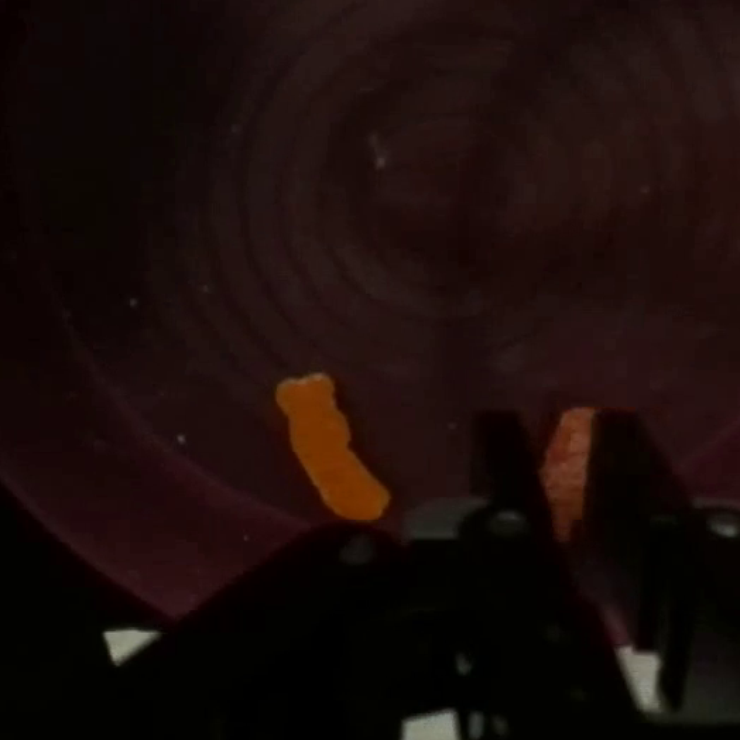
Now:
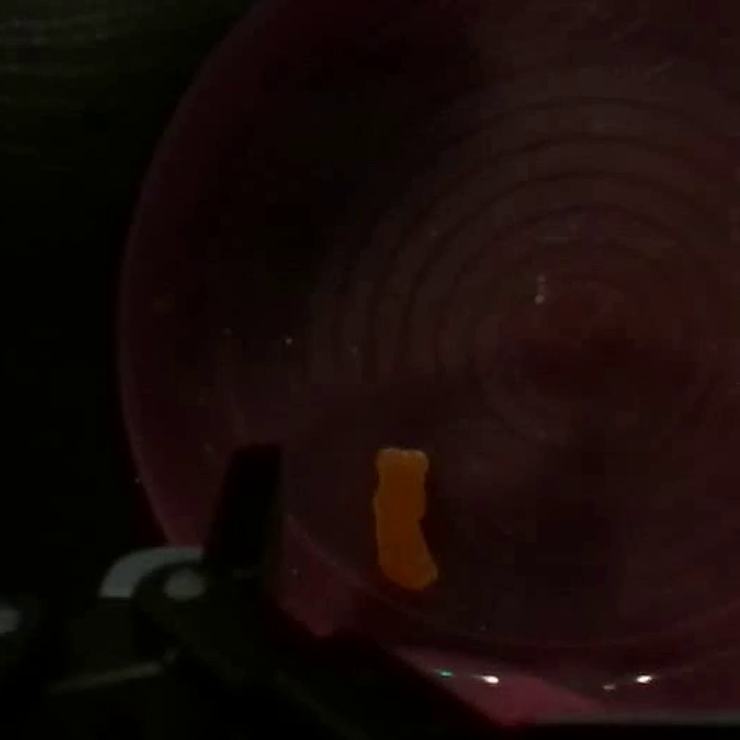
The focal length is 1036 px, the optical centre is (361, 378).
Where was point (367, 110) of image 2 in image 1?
[106, 24]
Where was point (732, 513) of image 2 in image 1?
[691, 324]
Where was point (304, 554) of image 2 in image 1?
[249, 517]
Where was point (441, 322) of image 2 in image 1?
[287, 227]
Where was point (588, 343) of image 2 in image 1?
[456, 193]
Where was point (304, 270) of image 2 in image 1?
[118, 223]
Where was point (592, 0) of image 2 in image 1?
out of view
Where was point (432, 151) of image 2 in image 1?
[196, 42]
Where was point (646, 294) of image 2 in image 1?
[498, 115]
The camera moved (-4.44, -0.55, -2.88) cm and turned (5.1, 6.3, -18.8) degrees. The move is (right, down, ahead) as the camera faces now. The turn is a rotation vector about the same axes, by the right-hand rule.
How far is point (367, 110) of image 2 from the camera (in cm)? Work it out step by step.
Same point in image 1: (106, 24)
Lens distortion: small
Corrected for the turn = (106, 24) rotated by (-5.1, -6.3, 18.8) degrees = (107, 34)
Shift in x = 107 - 367 = -260 px
Pixels from centre = 107 - 361 = -254 px
Depth = (focal length * move right - pixels from centre * move ahead) / shift = (1036 * (-4.44) - (-254) * (-2.88)) / (-260) = (-4599.84 - 731.52) / (-260) = -5331.36 / (-260) = 20.5 cm
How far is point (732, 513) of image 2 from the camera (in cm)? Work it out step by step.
Same point in image 1: (691, 324)
Lens distortion: small
Corrected for the turn = (691, 324) rotated by (-5.1, -6.3, 18.8) degrees = (557, 503)
Shift in x = 557 - 732 = -175 px
Pixels from centre = 557 - 361 = 196 px
Depth = (focal length * move right - pixels from centre * move ahead) / shift = (1036 * (-4.44) - 196 * (-2.88)) / (-175) = (-4599.84 - (-564.48)) / (-175) = -4035.36 / (-175) = 23.1 cm
